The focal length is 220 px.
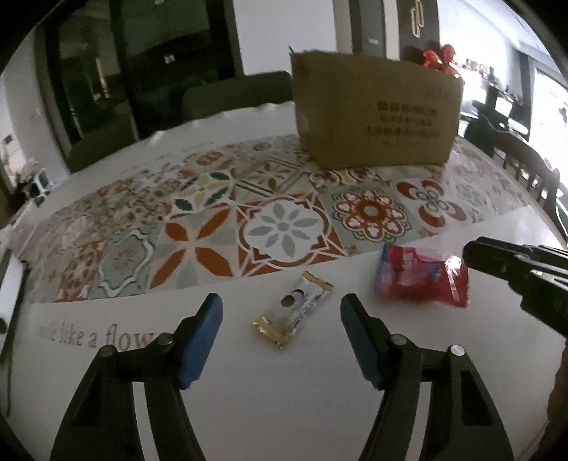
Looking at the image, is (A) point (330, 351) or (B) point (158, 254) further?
(B) point (158, 254)

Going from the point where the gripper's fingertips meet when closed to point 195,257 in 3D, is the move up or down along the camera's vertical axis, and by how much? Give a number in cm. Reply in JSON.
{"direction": "up", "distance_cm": 2.0}

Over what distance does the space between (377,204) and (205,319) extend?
0.195m

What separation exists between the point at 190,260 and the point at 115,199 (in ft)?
0.820

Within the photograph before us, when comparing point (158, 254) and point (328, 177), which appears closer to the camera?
point (158, 254)

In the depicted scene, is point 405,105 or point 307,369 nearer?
point 307,369

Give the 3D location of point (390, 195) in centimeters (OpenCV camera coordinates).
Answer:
(12.2, -5.1, 22.0)

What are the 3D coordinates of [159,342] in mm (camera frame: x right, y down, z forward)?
(-47, 39, 68)

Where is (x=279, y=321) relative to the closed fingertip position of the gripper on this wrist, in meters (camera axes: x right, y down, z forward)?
(-0.001, 0.017, 0.003)

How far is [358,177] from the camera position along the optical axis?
0.247 meters

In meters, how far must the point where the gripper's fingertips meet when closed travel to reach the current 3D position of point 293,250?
0.058

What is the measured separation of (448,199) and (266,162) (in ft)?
0.819

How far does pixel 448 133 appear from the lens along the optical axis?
219mm

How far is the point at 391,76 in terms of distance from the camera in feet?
0.541

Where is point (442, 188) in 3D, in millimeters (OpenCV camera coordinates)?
(213, -70, 225)

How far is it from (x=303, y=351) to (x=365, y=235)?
0.113m

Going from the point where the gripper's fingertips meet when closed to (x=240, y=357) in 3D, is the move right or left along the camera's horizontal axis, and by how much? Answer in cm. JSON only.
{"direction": "left", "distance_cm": 2.6}

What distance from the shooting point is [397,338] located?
0.069 m

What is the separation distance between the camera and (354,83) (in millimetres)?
174

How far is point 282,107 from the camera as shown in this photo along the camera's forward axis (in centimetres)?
52.3

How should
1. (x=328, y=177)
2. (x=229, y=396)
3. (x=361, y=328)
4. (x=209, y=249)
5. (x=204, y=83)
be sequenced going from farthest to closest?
1. (x=204, y=83)
2. (x=328, y=177)
3. (x=209, y=249)
4. (x=229, y=396)
5. (x=361, y=328)

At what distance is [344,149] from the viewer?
0.237m

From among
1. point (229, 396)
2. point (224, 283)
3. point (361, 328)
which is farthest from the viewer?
point (224, 283)

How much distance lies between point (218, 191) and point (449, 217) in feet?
0.901

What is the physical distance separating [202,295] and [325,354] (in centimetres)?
10.1

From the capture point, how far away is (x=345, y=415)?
93 millimetres

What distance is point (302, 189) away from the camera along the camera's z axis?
0.238m
